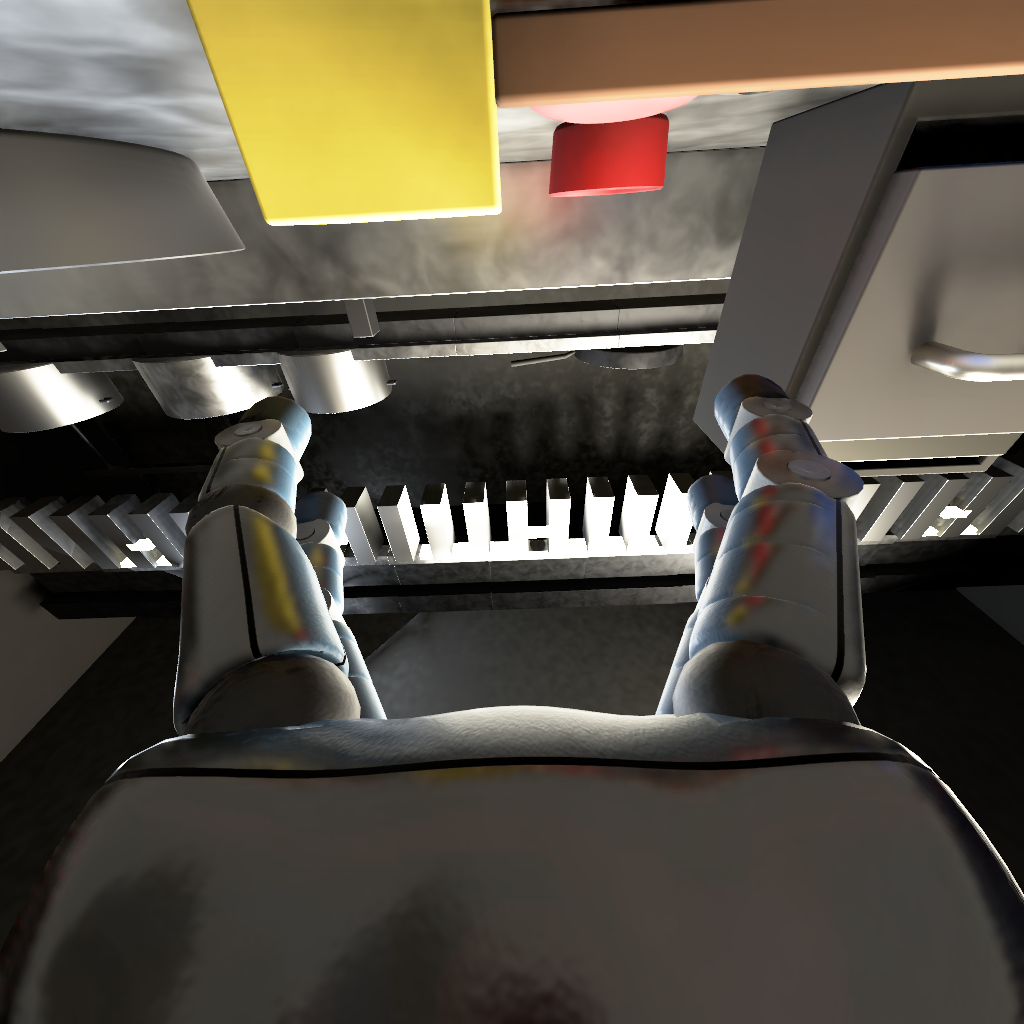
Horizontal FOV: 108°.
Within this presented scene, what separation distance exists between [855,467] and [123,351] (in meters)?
2.015

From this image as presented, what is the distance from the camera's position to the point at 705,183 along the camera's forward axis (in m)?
0.446

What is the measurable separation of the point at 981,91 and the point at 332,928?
40.6 centimetres

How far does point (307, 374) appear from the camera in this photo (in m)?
1.257

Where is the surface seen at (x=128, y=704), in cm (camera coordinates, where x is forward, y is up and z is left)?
(224.8, -115.7, 230.5)

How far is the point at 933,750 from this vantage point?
6.136ft

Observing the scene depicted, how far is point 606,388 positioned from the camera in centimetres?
200.9

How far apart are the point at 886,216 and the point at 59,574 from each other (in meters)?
3.274

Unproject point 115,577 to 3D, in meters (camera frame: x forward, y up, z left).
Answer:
(2.049, -0.359, 2.171)

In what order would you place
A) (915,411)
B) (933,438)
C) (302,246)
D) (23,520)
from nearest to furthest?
1. (915,411)
2. (933,438)
3. (302,246)
4. (23,520)

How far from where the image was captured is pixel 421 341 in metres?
1.280

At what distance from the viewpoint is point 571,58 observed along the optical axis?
0.124 m

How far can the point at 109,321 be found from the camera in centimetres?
179.0

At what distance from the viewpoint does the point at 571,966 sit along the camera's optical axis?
0.070 ft

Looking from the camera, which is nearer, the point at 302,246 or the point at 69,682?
the point at 302,246

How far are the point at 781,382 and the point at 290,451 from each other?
14.15 inches

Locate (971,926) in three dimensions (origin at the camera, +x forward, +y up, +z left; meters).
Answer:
(0.024, -0.026, -0.029)

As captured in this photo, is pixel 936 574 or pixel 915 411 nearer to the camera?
pixel 915 411

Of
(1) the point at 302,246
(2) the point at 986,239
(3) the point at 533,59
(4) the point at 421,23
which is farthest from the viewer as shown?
(1) the point at 302,246

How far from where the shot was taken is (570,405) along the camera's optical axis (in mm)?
2066

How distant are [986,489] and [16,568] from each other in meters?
4.593

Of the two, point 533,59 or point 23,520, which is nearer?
point 533,59

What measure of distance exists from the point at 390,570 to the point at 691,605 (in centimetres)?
203.4
